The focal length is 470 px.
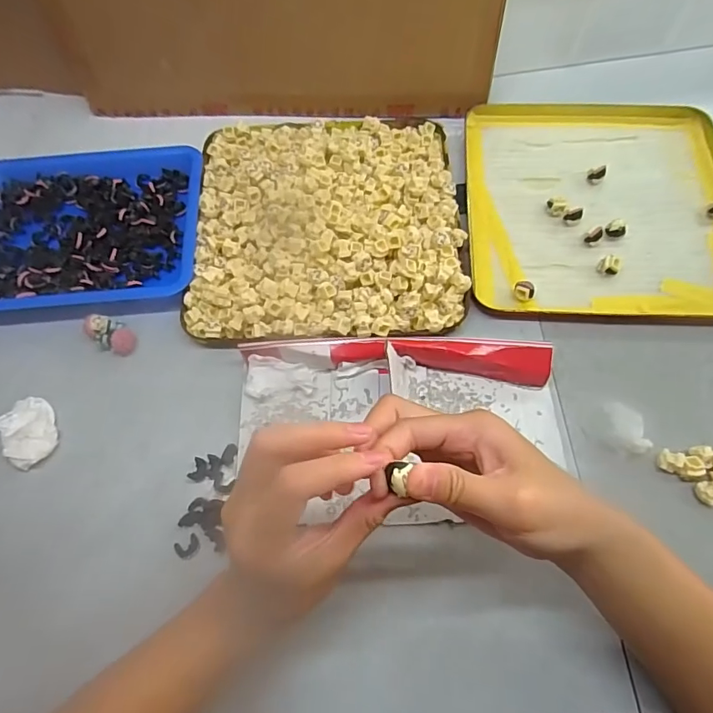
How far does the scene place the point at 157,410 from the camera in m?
0.38

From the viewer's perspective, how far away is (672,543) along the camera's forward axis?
32.4cm

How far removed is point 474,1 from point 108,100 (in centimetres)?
38.1

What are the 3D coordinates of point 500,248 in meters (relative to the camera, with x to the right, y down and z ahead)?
(0.129, -0.097, 0.421)

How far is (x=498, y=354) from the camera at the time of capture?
0.35m

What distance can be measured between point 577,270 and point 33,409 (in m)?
0.46

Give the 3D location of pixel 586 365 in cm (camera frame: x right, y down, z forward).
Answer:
(18.3, 0.7, 37.4)

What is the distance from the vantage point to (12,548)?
0.33 m

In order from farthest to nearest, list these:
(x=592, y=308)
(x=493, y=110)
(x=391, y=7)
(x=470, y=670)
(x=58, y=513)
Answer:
1. (x=493, y=110)
2. (x=391, y=7)
3. (x=592, y=308)
4. (x=58, y=513)
5. (x=470, y=670)

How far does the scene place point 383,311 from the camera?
0.38m

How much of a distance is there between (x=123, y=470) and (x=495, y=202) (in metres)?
0.39

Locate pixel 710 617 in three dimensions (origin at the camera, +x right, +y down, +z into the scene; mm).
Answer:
(180, 133, 239)

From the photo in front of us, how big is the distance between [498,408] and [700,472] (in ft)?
0.45

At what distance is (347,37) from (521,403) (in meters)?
0.38

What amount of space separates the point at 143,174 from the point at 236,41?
0.519ft

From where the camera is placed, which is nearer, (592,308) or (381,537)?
(381,537)

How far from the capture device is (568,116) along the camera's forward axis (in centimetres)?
48.3

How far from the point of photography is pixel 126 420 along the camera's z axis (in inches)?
14.69

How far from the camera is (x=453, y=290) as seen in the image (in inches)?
15.33

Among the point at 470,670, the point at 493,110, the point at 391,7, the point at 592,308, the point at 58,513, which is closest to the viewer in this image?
the point at 470,670

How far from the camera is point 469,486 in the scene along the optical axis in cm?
22.3

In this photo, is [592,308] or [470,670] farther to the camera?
[592,308]

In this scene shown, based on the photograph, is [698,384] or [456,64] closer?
[698,384]
